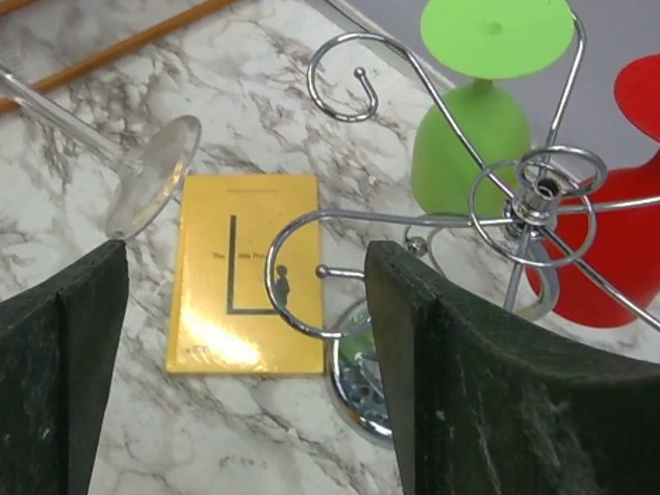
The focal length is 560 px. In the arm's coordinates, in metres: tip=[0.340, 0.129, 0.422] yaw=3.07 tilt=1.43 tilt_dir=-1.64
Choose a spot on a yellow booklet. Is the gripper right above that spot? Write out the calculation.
Yellow booklet: pixel (228, 328)
Going straight down, the gripper lands at: (265, 440)
Error right in the image ≈ -0.034 m
Error up in the image ≈ 0.099 m
Image right, in the arm's axes = (cos(yaw), sin(yaw)) = (cos(3.07), sin(3.07)) = (-0.997, 0.072)
Image up, in the arm's axes = (-sin(yaw), cos(yaw)) = (-0.072, -0.997)
Move = error right × image right + error up × image up = -0.034 × (-0.997, 0.072) + 0.099 × (-0.072, -0.997) = (0.027, -0.101) m
Goal = tip + move = (0.340, 0.129) + (0.027, -0.101) = (0.367, 0.028) m
Length of the move = √(0.027² + (-0.101)²) = 0.105 m
Lined up (within 0.02 m)? 0.105 ≥ 0.02, so no
